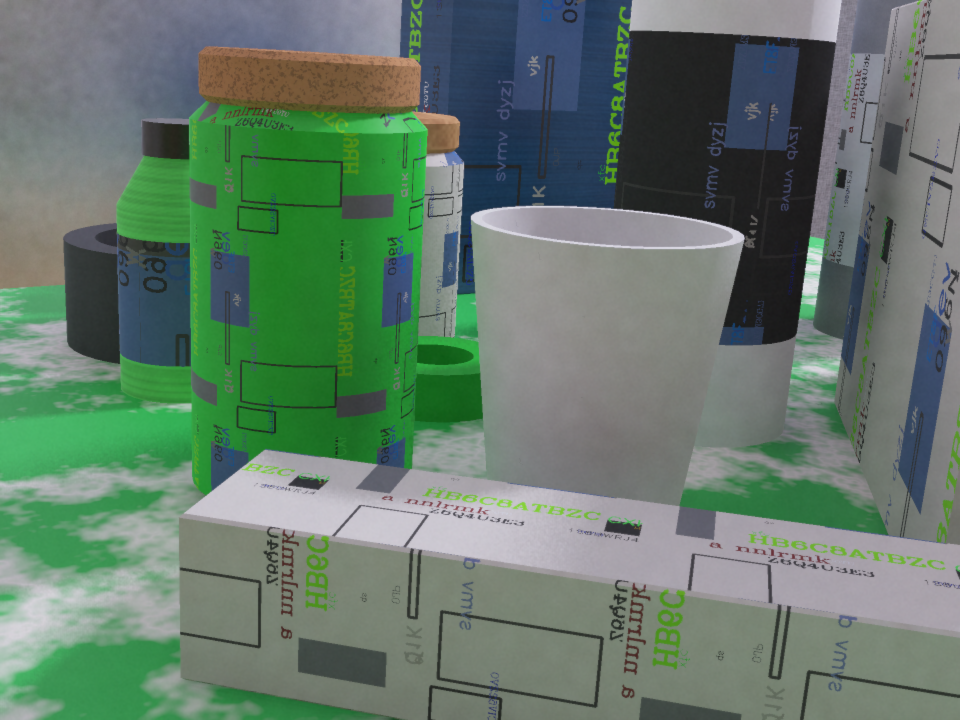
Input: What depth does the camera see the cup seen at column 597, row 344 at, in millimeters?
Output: 287
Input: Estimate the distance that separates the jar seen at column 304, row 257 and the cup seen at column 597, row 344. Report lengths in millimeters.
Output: 85
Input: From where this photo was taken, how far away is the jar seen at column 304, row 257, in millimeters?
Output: 311
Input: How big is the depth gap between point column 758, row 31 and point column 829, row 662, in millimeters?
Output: 173
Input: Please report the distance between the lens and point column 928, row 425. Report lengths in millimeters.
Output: 318
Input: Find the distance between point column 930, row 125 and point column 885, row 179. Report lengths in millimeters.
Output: 71
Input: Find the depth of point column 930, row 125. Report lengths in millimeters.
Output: 357
